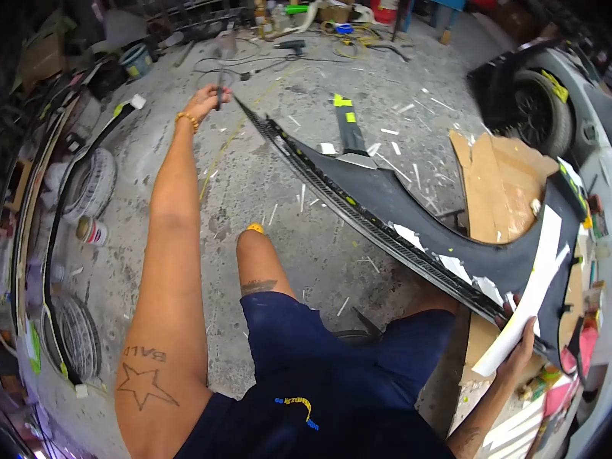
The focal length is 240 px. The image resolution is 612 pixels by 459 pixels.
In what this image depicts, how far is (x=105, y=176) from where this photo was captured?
3.477ft

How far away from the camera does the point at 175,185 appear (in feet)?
1.032

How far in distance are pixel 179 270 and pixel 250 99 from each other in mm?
1478

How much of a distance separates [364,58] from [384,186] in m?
1.522

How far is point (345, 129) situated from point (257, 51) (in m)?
1.681

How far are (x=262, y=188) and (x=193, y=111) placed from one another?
765mm

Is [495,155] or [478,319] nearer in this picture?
[478,319]

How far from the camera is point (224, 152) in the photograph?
48.18 inches

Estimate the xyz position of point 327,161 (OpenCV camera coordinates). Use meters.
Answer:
(0.055, -0.169, 0.571)

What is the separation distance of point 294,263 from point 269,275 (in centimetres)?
53.9

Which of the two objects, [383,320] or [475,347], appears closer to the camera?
[475,347]

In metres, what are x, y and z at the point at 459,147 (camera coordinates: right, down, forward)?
(0.485, -0.257, 0.592)

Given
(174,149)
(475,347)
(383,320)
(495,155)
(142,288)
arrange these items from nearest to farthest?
(142,288)
(174,149)
(475,347)
(495,155)
(383,320)

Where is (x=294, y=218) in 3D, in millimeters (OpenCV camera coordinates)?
(-54, -51, 1125)

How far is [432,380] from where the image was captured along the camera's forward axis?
884 millimetres

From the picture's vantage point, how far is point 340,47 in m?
1.468

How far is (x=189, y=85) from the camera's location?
4.679ft

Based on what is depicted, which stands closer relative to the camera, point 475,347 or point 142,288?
point 142,288

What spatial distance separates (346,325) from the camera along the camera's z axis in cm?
102.1

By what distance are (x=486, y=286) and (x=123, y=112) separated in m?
1.993

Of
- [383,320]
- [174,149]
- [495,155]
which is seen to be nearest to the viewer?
[174,149]

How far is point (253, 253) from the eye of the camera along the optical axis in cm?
54.7

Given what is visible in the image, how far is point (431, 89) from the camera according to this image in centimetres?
137.0
